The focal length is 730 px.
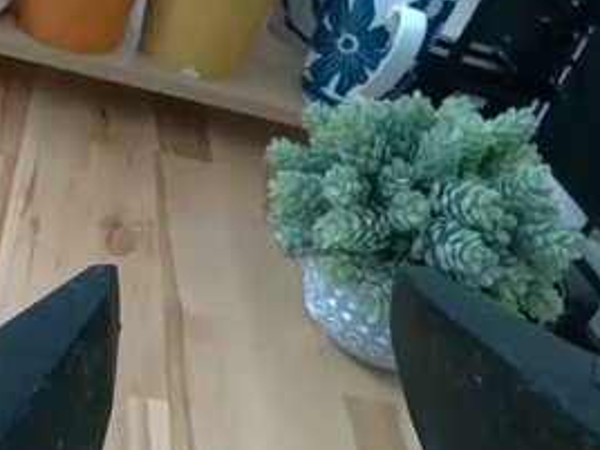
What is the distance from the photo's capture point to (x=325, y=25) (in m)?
0.512

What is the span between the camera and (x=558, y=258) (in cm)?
35.5

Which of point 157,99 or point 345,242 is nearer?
point 345,242

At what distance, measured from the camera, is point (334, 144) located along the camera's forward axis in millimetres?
362

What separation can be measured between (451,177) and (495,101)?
59.7 cm

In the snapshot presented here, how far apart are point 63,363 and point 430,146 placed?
0.291 m

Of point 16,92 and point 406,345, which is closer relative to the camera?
point 406,345

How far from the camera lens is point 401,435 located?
0.384m

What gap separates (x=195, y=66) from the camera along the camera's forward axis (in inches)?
19.32

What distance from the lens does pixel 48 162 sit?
17.29 inches

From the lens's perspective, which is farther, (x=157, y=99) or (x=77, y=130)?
(x=157, y=99)

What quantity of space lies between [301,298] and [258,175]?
123 mm

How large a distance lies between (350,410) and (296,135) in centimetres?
26.7

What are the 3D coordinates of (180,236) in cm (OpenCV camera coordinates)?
(-7.3, 0.7, 43.6)

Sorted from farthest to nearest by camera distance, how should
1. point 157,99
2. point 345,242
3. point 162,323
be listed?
point 157,99 → point 162,323 → point 345,242

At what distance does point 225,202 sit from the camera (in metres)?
0.483

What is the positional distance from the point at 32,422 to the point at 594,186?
2948mm

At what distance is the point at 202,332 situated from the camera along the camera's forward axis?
0.382m

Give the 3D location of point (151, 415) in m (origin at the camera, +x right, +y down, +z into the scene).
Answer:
(-0.068, 0.086, 0.328)

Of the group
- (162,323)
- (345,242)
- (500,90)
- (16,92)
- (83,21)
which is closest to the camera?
(345,242)

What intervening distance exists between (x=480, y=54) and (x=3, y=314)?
71.0 cm

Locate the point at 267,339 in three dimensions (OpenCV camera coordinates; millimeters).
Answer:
(-19, 61, 398)

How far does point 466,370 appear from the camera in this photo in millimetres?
87
